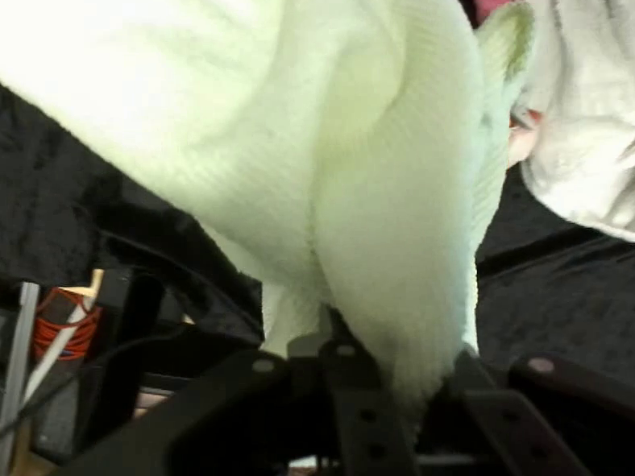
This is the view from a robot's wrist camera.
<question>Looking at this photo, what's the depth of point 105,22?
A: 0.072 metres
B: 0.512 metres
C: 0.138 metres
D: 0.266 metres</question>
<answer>C: 0.138 metres</answer>
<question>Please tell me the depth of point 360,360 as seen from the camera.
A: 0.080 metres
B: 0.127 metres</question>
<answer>B: 0.127 metres</answer>
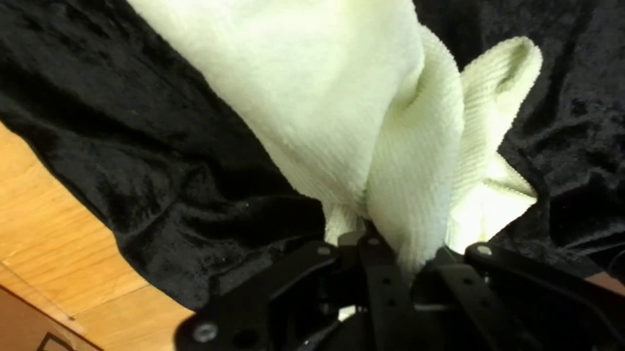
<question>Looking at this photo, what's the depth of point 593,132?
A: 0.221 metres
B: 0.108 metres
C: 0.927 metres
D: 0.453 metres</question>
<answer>A: 0.221 metres</answer>
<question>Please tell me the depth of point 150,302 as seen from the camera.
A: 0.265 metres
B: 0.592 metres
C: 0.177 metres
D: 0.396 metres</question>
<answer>A: 0.265 metres</answer>
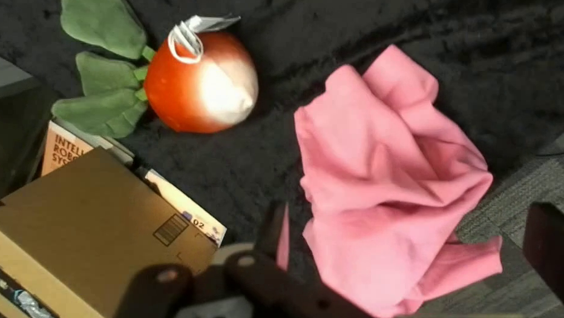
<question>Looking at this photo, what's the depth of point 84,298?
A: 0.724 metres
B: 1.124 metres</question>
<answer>A: 0.724 metres</answer>
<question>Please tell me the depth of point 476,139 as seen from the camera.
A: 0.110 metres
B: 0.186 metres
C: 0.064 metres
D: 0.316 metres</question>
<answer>D: 0.316 metres</answer>
